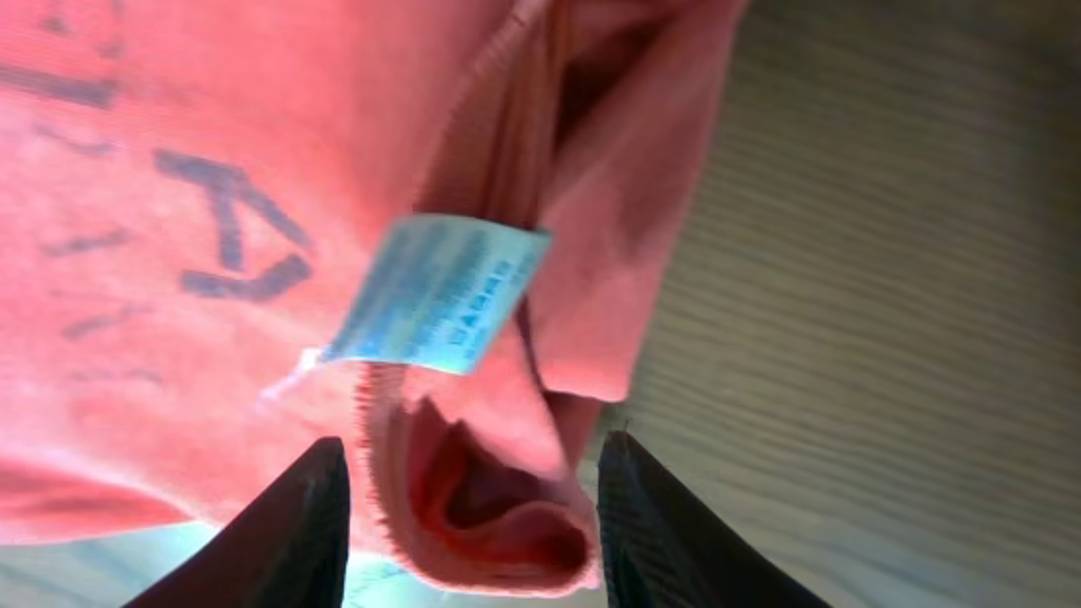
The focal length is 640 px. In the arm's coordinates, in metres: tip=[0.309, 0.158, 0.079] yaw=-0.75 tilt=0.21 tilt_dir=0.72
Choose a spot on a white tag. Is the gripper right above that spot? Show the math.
White tag: pixel (446, 333)
Where the gripper would land: (465, 378)
Error right in the picture ~ -0.004 m
Error up in the picture ~ 0.016 m
Picture right, in the arm's axes = (cos(yaw), sin(yaw)) = (cos(-0.75), sin(-0.75)) = (0.732, -0.682)
Picture up, in the arm's axes = (-sin(yaw), cos(yaw)) = (0.682, 0.732)
Move = error right * picture right + error up * picture up = -0.004 * (0.732, -0.682) + 0.016 * (0.682, 0.732) = (0.008, 0.014) m
Target = tip + move = (0.309, 0.158) + (0.008, 0.014) = (0.317, 0.172) m
Length of the move = sqrt(0.008**2 + 0.014**2) = 0.016 m
Lined up (within 0.02 m)? 0.016 < 0.02, so yes
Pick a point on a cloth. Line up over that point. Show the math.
Cloth: pixel (172, 88)
Where the gripper would land: (465, 378)
Error right in the picture ~ -0.050 m
Error up in the picture ~ 0.058 m
Picture right, in the arm's axes = (cos(yaw), sin(yaw)) = (cos(-0.75), sin(-0.75)) = (0.732, -0.682)
Picture up, in the arm's axes = (-sin(yaw), cos(yaw)) = (0.682, 0.732)
Move = error right * picture right + error up * picture up = -0.050 * (0.732, -0.682) + 0.058 * (0.682, 0.732) = (0.003, 0.077) m
Target = tip + move = (0.309, 0.158) + (0.003, 0.077) = (0.312, 0.235) m
Length of the move = sqrt(0.003**2 + 0.077**2) = 0.077 m
Lined up before moving (within 0.02 m)? 0.077 >= 0.02, so no
